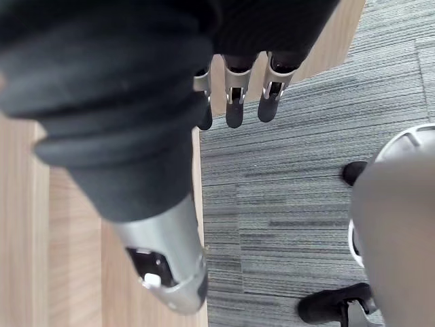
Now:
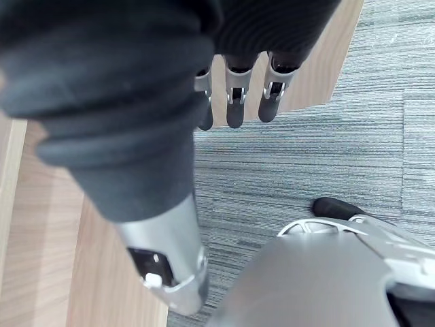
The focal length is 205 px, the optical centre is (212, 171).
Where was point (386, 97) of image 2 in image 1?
[398, 49]
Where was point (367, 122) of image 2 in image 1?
[384, 78]
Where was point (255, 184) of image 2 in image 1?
[278, 162]
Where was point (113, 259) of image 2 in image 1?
hidden
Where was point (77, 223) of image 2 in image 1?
[100, 232]
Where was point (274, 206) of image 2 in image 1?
[301, 181]
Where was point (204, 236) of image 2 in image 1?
[232, 223]
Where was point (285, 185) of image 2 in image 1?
[309, 157]
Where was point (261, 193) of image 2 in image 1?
[285, 169]
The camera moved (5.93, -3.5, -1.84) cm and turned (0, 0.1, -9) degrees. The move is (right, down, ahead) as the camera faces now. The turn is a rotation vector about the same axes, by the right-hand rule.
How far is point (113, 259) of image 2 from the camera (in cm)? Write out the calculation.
In image 1: hidden, so can't triangulate
Depth by eye ≈ 63.9 cm
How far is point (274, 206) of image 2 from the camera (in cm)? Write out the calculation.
In image 1: (301, 181)
Lens distortion: small
Without the rotation = (301, 181) rotated by (0, -0.1, 9) degrees = (298, 195)
Disparity in x = 298 - 274 = 24 px
Pixels from centre = 298 - 212 = 86 px
Depth = (focal length × move right - pixels from centre × move ahead) / disparity = (205 × 5.93 - 86 × (-1.84)) / 24 = (1215.65 - (-158.24)) / 24 = 1373.89 / 24 = 57.2 cm
